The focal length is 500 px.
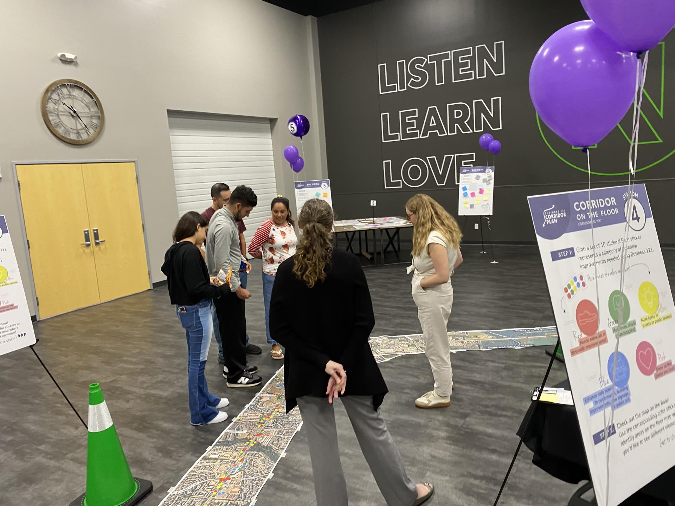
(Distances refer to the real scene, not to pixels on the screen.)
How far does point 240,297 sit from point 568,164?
739 centimetres

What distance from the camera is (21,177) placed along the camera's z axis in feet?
19.9

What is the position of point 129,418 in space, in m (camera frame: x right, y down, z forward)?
(-1.44, 1.15, 3.43)

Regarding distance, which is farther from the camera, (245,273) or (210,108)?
(210,108)

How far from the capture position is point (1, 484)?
273 centimetres

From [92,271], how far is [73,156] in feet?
5.18

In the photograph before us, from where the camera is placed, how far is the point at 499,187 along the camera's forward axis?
9.64 metres

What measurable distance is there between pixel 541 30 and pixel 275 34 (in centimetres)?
521

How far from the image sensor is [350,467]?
105 inches

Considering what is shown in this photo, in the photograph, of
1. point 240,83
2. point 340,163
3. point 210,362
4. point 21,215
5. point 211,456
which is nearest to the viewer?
point 211,456

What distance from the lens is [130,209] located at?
7.46m

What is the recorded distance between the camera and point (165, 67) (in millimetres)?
7992

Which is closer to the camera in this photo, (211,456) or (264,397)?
(211,456)

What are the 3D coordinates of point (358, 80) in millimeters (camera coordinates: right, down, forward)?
(465, -3780, 10852)

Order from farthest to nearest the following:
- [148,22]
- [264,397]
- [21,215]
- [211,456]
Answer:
[148,22], [21,215], [264,397], [211,456]

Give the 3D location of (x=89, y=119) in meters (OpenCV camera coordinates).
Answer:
(-3.43, -1.85, 6.87)

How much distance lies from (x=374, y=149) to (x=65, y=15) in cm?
621

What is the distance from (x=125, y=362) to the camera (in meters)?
4.54

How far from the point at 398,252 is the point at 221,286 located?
657 centimetres

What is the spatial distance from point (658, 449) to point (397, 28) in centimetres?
1004

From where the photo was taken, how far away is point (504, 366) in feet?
12.7

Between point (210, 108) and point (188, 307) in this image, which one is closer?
point (188, 307)

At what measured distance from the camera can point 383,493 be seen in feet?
7.11
